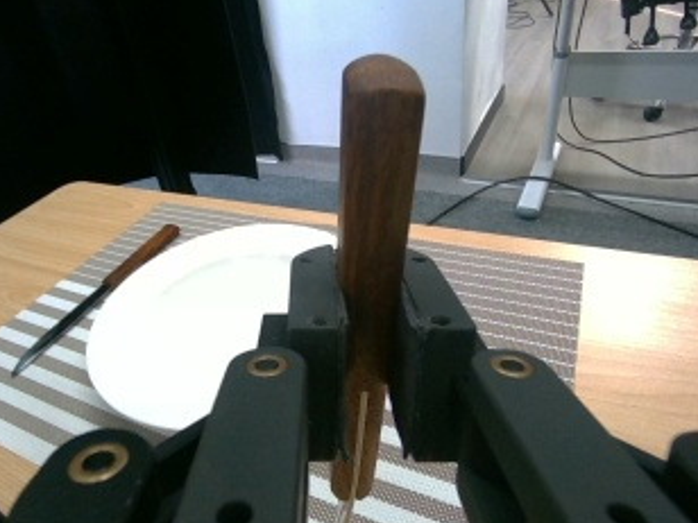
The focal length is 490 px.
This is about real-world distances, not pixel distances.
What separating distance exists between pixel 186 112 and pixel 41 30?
430mm

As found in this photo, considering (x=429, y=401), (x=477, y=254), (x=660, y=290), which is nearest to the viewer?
(x=429, y=401)

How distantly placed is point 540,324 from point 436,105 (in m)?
1.50

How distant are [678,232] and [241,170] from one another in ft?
4.23

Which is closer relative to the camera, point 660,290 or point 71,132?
point 660,290

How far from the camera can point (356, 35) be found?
1.69 meters

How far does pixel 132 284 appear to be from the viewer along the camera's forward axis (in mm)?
387

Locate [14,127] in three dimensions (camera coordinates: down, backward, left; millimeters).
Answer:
(-357, -1248, 892)

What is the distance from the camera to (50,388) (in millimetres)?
348

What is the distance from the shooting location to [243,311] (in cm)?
38.8

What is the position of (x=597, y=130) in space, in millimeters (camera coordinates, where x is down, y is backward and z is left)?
(-529, -2040, -993)

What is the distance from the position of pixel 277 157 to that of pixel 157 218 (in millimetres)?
1649

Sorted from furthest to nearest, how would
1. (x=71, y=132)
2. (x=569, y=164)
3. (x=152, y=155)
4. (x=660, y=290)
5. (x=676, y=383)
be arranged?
(x=569, y=164), (x=152, y=155), (x=71, y=132), (x=660, y=290), (x=676, y=383)

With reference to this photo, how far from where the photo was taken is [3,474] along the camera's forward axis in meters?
0.29

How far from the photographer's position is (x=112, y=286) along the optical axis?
1.419ft

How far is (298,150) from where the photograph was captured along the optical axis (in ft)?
6.86

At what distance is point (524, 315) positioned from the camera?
0.36 meters

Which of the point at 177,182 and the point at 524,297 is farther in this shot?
the point at 177,182

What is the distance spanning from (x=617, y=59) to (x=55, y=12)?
5.358 feet

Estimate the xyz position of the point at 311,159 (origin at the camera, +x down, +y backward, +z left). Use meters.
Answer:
(-0.433, -2.088, 0.162)

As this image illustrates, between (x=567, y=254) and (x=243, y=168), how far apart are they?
3.976 ft

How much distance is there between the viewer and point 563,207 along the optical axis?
1.63 meters

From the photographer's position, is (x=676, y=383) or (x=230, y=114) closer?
(x=676, y=383)
